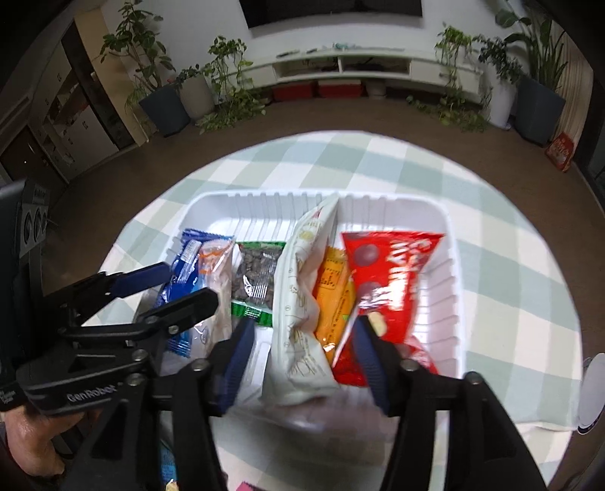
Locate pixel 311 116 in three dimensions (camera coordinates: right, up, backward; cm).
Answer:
(5.9, 98.2, -134.2)

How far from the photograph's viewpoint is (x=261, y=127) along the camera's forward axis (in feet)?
4.54

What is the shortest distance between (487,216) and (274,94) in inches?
75.57

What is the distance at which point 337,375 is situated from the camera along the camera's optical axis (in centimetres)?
14.2

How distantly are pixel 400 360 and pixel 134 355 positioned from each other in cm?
10.8

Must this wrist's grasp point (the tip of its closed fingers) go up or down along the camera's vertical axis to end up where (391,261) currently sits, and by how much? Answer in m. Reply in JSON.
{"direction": "up", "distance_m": 0.037}

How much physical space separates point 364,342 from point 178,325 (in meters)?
0.10

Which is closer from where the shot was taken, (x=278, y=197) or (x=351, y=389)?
(x=351, y=389)

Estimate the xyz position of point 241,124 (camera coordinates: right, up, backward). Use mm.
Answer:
(-468, 1057, -1505)

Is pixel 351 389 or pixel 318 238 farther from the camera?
pixel 318 238

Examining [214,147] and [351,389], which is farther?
[214,147]

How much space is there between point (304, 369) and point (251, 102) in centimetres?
190.6

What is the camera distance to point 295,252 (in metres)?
0.15

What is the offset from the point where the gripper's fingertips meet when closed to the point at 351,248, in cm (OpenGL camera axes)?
(3.2, 4.6, -2.7)

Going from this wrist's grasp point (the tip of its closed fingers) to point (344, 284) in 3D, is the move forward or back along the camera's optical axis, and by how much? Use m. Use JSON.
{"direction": "forward", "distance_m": 0.052}

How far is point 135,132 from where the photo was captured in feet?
6.10

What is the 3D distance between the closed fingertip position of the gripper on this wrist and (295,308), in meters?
0.01

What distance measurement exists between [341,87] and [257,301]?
183.8 centimetres

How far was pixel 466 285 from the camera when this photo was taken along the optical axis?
0.17 metres

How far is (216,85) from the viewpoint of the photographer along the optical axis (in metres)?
1.29

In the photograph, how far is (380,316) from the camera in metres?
0.13

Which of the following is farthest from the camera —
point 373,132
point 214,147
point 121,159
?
point 121,159

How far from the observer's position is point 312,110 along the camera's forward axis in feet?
4.58

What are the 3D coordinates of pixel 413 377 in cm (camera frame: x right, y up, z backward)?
(3.8, -3.9, -6.6)

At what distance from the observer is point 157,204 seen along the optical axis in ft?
1.05

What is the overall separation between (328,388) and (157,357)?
0.09 metres

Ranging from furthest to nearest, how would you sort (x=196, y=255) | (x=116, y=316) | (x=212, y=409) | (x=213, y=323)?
(x=116, y=316) → (x=196, y=255) → (x=213, y=323) → (x=212, y=409)
